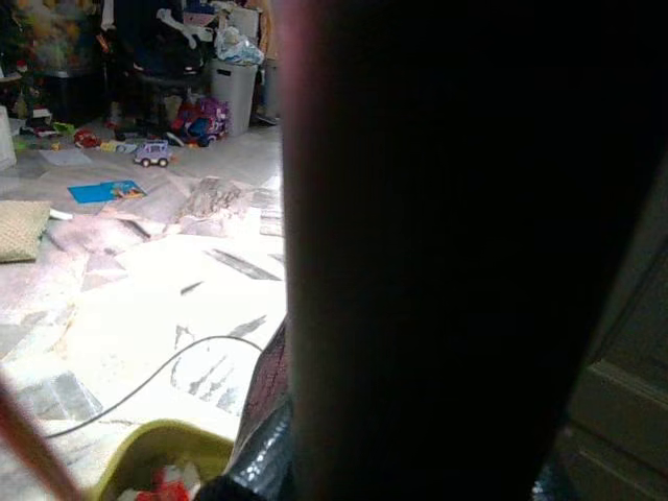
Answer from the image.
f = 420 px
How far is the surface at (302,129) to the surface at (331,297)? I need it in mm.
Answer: 27 mm
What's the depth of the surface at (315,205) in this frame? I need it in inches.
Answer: 2.5 in
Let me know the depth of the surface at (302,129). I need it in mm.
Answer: 61 mm
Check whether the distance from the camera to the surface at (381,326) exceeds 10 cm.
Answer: no
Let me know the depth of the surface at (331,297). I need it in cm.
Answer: 6.9 cm
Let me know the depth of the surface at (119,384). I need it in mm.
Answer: 1077 mm
